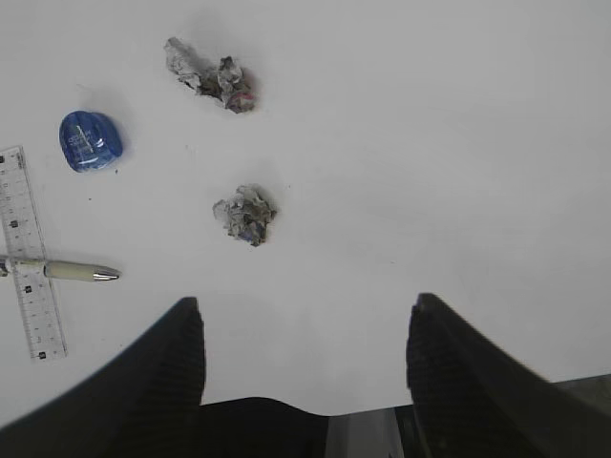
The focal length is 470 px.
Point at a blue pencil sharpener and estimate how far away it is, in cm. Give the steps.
Position in the image: (90, 140)
Endpoints: (77, 111), (100, 168)
Apparent size = sqrt((100 - 77)**2 + (168 - 111)**2) = 61 px
Physical size ~ 4.1 cm
Depth = focal length * physical size / apparent size = 470 * 4.1 / 61 = 31.6 cm
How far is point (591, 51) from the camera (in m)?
0.30
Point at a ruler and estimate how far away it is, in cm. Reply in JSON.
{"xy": [17, 212], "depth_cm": 35.9}
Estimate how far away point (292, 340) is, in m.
0.35
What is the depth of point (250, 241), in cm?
33.4
